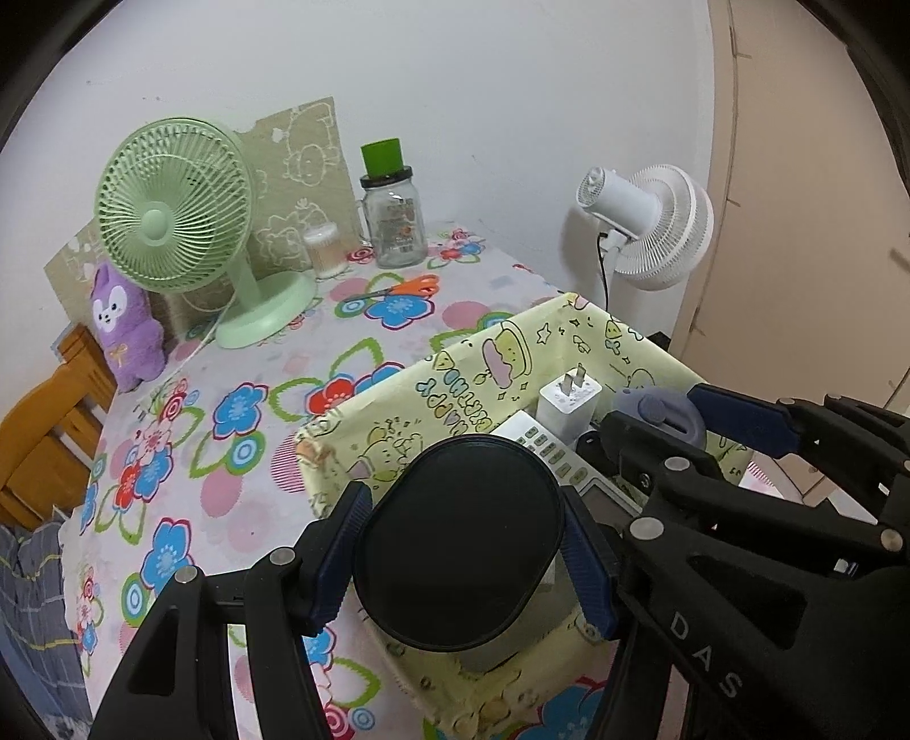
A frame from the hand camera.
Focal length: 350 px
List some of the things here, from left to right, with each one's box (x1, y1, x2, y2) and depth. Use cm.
orange scissors: [346, 274, 439, 301], 42.8 cm
glass jar: [361, 166, 428, 268], 40.7 cm
white remote control: [491, 411, 641, 517], 20.6 cm
white power adapter: [536, 363, 602, 449], 21.2 cm
white electric fan: [577, 165, 714, 291], 52.9 cm

